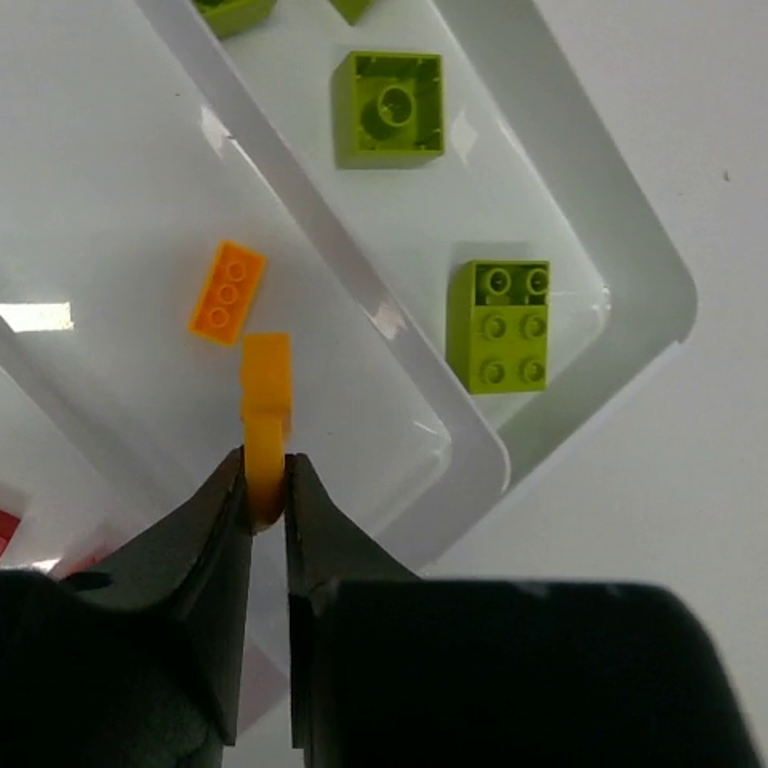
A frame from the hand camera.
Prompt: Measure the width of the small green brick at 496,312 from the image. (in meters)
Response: approximately 0.035 m

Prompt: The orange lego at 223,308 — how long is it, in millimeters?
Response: approximately 32 mm

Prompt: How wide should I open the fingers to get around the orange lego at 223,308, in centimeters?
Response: approximately 1.6 cm

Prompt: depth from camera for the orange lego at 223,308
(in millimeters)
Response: approximately 208 mm

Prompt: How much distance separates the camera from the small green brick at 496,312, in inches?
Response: approximately 8.8 in

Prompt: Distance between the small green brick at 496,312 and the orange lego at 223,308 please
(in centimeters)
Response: approximately 9.7 cm

